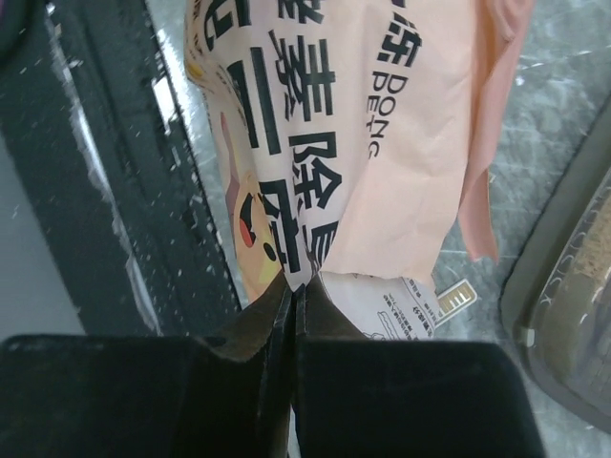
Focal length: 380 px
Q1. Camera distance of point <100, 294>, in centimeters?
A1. ~27.8 centimeters

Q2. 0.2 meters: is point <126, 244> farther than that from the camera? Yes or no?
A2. yes

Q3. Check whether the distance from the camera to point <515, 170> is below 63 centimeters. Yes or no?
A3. yes

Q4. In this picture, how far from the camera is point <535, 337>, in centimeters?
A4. ~25.4 centimeters

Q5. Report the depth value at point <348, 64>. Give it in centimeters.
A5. ~11.5 centimeters

